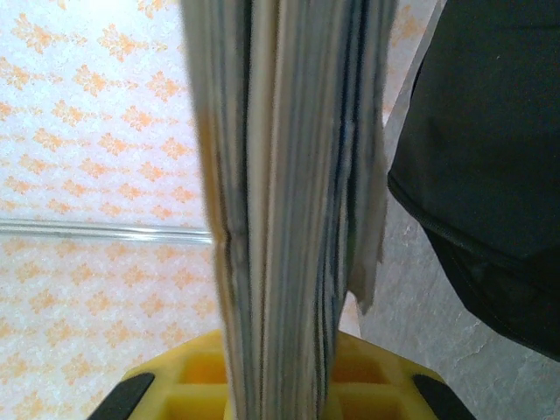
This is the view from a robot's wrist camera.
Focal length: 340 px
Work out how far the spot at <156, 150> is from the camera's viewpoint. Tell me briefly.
About 70.3 centimetres.

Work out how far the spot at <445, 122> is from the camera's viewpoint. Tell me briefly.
About 22.7 centimetres.

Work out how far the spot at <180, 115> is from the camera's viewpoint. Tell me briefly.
About 63.7 centimetres.

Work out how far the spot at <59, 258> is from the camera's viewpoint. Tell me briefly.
About 85.2 centimetres.

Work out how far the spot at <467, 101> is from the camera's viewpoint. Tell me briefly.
About 21.0 centimetres.

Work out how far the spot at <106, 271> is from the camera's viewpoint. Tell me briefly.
About 84.3 centimetres.

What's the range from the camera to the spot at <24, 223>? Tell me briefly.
Roughly 87.4 centimetres from the viewpoint.

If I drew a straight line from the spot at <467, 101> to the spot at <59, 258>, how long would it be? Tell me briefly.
About 95.3 centimetres, straight-line.

